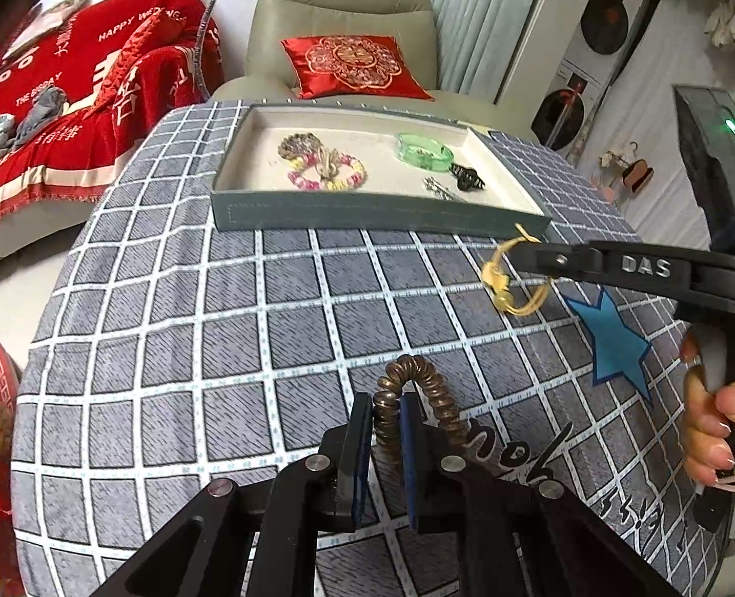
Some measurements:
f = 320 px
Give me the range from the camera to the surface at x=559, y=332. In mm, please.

About 211mm.

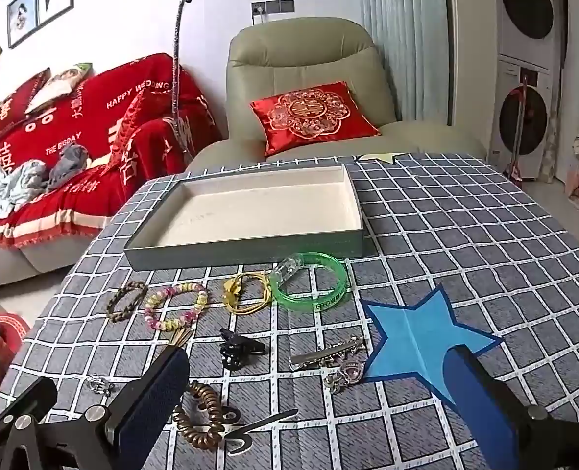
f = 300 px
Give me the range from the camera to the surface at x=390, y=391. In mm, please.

About 188mm.

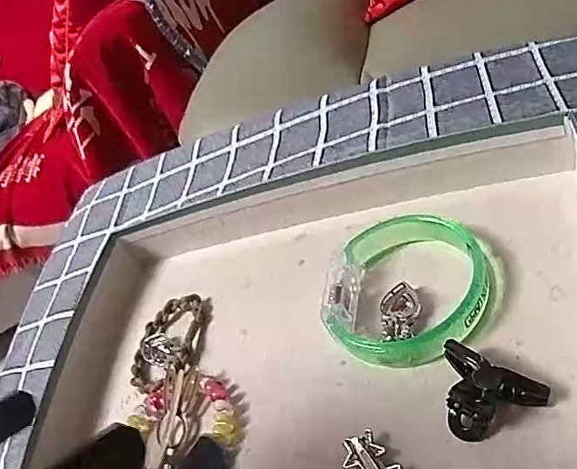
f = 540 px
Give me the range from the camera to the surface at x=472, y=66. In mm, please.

About 348mm.

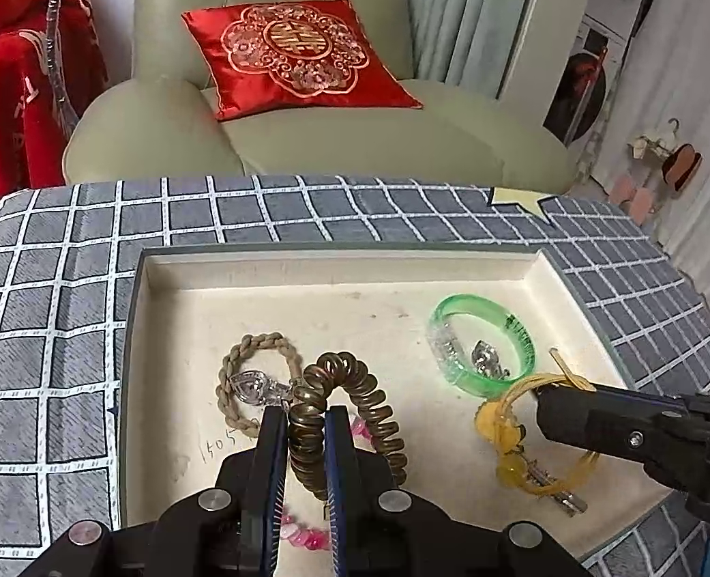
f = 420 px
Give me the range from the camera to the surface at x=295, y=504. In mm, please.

About 169mm.

